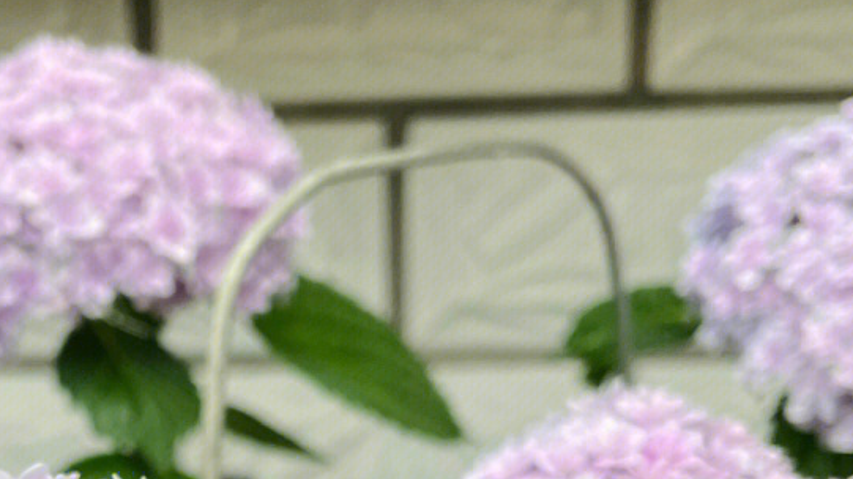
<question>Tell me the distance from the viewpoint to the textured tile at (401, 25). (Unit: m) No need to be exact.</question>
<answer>0.76</answer>
